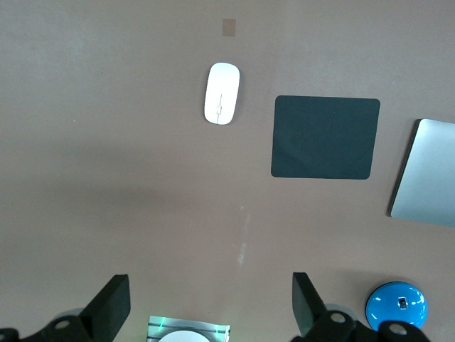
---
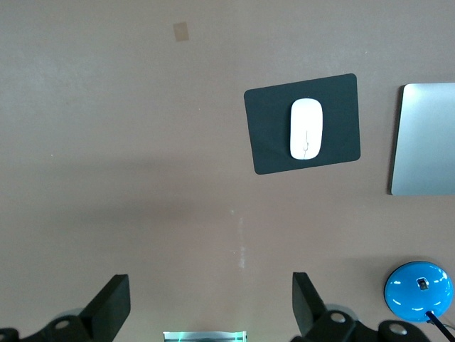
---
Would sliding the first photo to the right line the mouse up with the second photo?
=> yes
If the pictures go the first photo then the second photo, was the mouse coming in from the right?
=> no
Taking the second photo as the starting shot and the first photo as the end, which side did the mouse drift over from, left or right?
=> right
